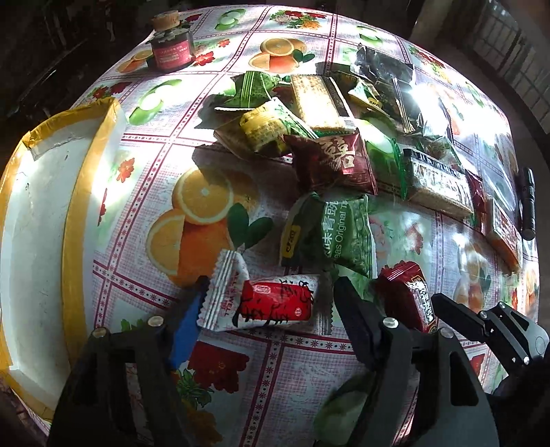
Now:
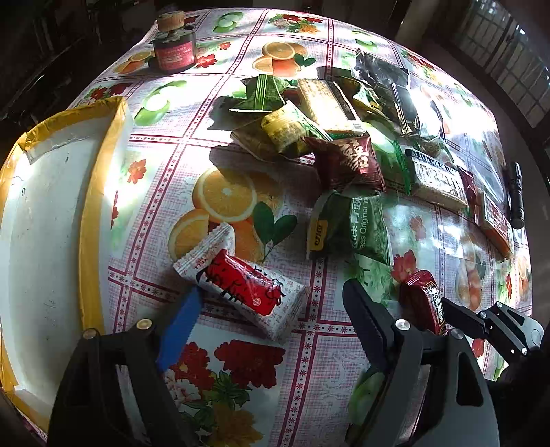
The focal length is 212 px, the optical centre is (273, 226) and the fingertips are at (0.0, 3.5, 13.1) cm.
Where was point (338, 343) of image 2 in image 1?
[306, 357]
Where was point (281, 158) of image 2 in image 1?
[260, 158]
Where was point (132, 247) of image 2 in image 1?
[114, 243]
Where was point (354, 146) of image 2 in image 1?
[338, 144]
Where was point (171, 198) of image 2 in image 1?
[152, 197]
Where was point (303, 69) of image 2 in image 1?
[301, 65]
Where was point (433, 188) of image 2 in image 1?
[434, 193]
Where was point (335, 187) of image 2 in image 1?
[316, 189]
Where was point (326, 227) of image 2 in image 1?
[298, 233]
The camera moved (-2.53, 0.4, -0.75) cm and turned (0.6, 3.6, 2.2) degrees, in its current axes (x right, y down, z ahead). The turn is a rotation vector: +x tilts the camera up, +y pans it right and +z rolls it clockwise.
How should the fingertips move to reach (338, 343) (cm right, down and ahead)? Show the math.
In image 1: (306, 357)
Lens distortion: too large to triangulate
Estimated depth ≈ 11.7 cm
Right of the camera ≈ 4.2 cm
Down from the camera ≈ 7.5 cm
Offset = (right, down, depth) − fingertips = (4.2, 7.5, 11.7) − (0.0, 3.5, 13.1) = (4.2, 4.0, -1.4) cm
Between the fingers? no
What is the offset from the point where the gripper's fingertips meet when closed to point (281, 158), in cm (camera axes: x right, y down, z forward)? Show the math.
In image 1: (260, 158)
Lens distortion: small
With the camera's turn undone = (260, 158) rotated by (-0.6, -3.6, -2.2) degrees = (244, 161)
Shift in x = 244 − 281 = -37 px
Pixels from centre = 244 − 273 = -29 px
Depth = (focal length × move right − pixels from centre × move ahead) ÷ shift = (212 × (-2.53) − (-29) × (-0.75)) ÷ (-37) = (-536.36 − 21.75) ÷ (-37) = -558.11 ÷ (-37) = 15.1 cm
Right of the camera ≈ 0.6 cm
Down from the camera ≈ -5.0 cm
Offset = (right, down, depth) − fingertips = (0.6, -5.0, 15.1) − (0.0, 3.5, 13.1) = (0.6, -8.5, 2.0) cm
Between the fingers? no
